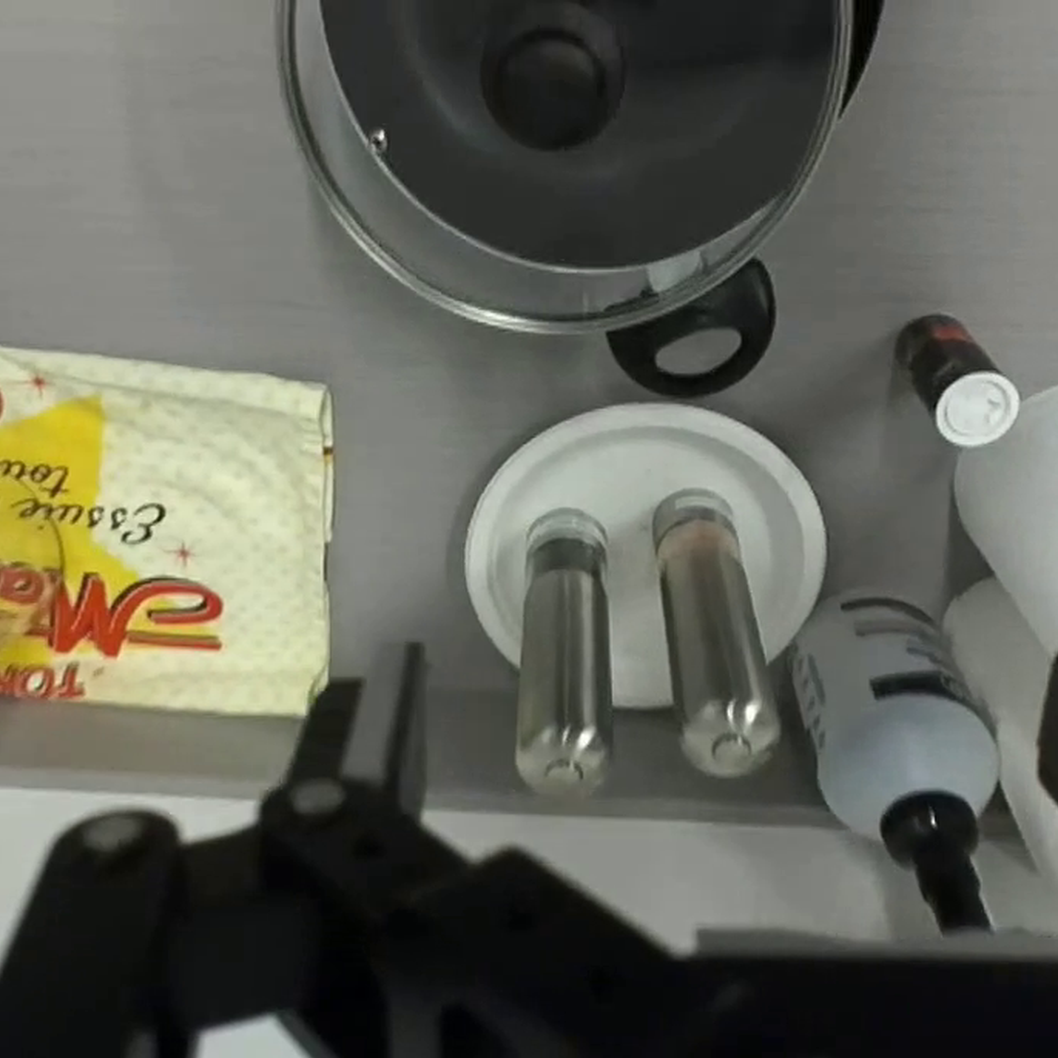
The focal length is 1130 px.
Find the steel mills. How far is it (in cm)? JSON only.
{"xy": [563, 665], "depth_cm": 60.7}
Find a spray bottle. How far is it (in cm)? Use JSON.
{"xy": [899, 727], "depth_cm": 63.5}
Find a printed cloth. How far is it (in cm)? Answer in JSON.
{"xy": [145, 509], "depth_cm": 73.9}
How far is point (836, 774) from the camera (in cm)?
65.3
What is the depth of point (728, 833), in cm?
73.6
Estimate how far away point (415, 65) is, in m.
0.495
